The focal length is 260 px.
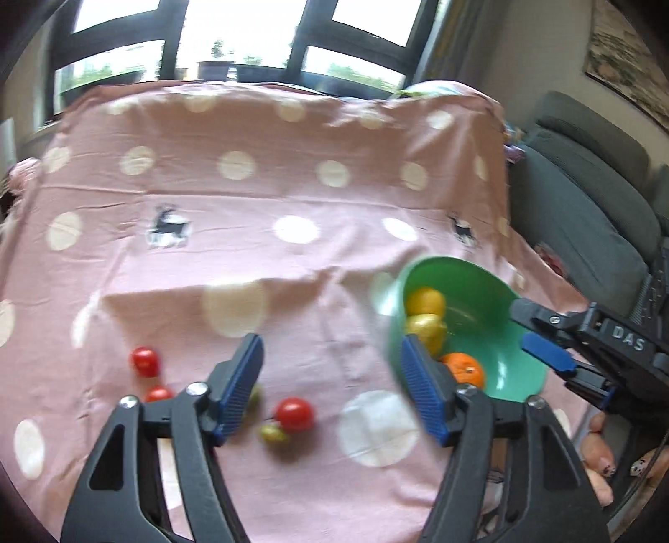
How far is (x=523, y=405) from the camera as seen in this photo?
0.063 meters

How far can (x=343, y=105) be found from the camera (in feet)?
1.795

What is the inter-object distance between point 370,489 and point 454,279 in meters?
0.265

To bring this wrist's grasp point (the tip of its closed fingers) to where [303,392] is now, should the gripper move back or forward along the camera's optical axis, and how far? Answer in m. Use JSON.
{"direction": "forward", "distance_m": 0.083}

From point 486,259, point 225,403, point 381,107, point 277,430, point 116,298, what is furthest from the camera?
point 381,107

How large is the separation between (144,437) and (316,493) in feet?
0.534

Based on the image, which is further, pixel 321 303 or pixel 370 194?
pixel 370 194

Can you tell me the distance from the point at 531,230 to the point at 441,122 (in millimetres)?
390

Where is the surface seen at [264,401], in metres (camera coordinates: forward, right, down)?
(0.201, -0.063, 0.114)

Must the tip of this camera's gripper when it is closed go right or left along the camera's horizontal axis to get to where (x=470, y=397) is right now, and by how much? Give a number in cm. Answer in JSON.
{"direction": "right", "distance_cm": 4.5}

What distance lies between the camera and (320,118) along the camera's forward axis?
0.510 metres

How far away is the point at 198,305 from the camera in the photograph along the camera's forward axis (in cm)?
23.2

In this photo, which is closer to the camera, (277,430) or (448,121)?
(277,430)

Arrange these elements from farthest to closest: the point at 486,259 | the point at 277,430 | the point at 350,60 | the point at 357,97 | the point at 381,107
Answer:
the point at 357,97
the point at 350,60
the point at 381,107
the point at 486,259
the point at 277,430

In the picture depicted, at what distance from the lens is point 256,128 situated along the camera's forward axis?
447 millimetres

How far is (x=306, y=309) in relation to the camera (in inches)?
10.71

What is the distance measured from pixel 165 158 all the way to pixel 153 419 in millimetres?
471

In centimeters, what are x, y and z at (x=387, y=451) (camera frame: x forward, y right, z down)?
(17.3, 4.3, 14.9)

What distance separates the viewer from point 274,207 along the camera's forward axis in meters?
0.418

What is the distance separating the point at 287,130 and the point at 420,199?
1.105ft

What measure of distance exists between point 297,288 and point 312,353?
7.3 centimetres

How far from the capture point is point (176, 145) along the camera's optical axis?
1.222 ft

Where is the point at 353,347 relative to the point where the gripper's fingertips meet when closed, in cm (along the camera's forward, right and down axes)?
(10.6, 1.7, 3.6)

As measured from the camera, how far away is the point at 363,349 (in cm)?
23.3

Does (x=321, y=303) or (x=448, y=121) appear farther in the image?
(x=448, y=121)

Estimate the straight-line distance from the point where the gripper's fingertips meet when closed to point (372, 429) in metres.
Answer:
0.116

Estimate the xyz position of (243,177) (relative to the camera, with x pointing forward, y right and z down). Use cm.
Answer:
(42.4, -16.8, -17.5)
